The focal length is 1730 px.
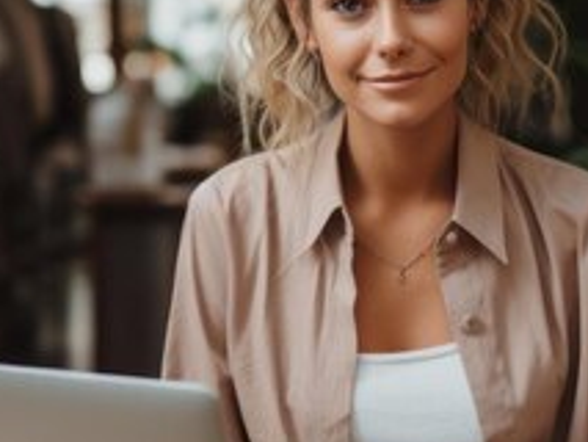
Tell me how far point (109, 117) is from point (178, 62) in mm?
2808

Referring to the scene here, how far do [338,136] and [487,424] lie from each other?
0.33 m

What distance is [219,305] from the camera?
1.65m

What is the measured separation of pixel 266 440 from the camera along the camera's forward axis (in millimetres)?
1620

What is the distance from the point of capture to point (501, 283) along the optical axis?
162 centimetres

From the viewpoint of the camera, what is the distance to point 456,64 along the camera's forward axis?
161 cm

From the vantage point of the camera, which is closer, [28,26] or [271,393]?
[271,393]

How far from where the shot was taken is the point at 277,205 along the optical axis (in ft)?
5.52

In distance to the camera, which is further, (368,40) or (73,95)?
(73,95)

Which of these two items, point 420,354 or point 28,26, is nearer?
point 420,354

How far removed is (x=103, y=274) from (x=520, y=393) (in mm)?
3718

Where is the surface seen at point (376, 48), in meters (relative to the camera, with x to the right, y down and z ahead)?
(0.08, -0.16, 1.57)

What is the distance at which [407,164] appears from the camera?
5.58 ft

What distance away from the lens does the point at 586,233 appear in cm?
161

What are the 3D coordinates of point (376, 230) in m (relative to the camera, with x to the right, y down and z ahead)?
(0.08, 0.01, 1.69)

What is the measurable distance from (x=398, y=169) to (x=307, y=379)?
0.24 meters

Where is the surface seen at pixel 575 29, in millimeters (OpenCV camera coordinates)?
(1120, -763, 6841)

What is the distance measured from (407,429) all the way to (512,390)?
105mm

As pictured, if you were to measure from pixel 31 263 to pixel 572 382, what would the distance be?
7527 millimetres

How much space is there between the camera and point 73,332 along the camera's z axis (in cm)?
807

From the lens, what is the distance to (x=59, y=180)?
33.1 feet
